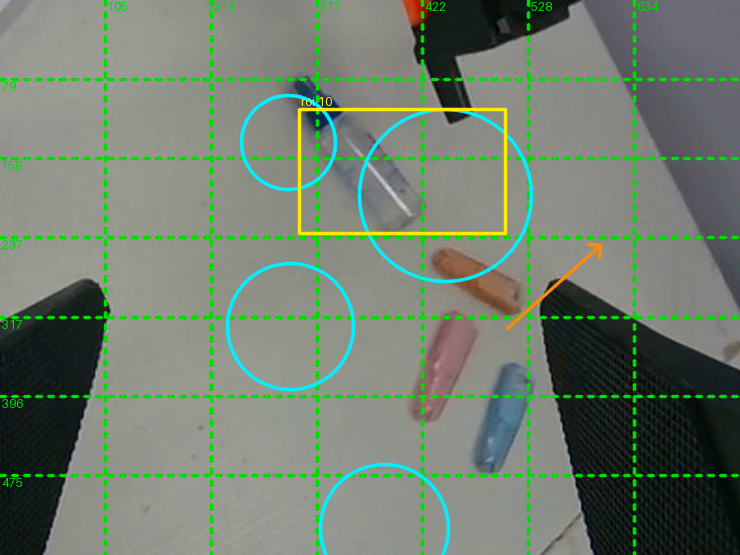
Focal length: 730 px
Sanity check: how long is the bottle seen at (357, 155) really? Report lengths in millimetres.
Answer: 131 mm
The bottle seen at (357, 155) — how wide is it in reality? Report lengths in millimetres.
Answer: 36 mm
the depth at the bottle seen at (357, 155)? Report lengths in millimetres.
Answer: 515 mm
